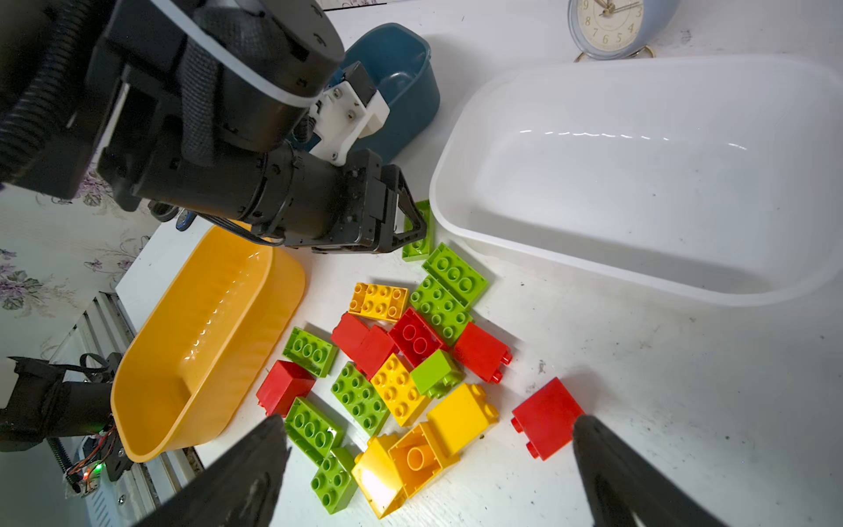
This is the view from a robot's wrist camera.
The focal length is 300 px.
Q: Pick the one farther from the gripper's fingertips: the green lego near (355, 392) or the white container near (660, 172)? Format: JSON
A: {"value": "white container"}
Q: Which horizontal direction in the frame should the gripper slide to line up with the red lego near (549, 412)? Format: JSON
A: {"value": "right"}
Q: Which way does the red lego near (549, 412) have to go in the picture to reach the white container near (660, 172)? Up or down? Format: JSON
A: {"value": "up"}
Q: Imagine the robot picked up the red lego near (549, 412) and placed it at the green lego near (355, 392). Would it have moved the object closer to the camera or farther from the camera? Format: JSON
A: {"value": "farther"}
